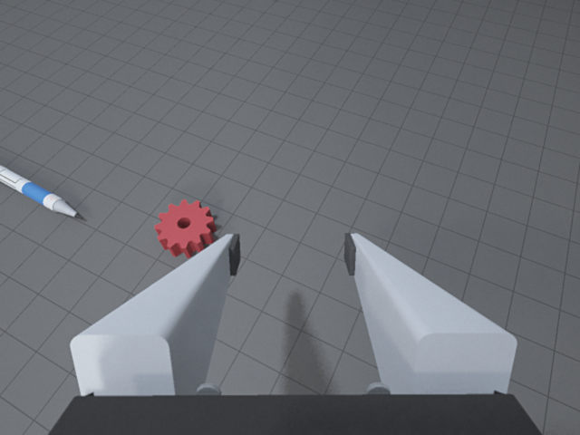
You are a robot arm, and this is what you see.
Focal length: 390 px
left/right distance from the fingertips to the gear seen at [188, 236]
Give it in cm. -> About 7.0 cm to the left.
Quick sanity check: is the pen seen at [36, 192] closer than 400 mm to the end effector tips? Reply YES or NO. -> YES
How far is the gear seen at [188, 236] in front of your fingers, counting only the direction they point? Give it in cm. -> 8.3 cm forward.
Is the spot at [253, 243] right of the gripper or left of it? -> Confirmed: left.
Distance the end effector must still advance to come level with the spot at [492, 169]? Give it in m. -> Looks like 0.141 m.
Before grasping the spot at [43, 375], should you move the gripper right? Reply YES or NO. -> NO
